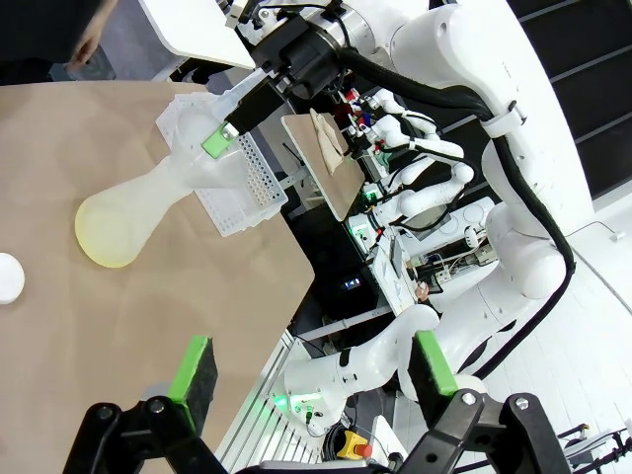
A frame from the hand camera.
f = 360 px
Of the point at (x=264, y=319) and the point at (x=287, y=159), the shallower in depth is the point at (x=264, y=319).
Looking through the camera, the point at (x=26, y=395) is about two hundred forty-five millimetres away.
Looking through the camera, the point at (x=529, y=448) is about seventy-nine millimetres away.
In this photo, of the point at (x=380, y=312) and the point at (x=94, y=61), the one closer to the camera is the point at (x=94, y=61).
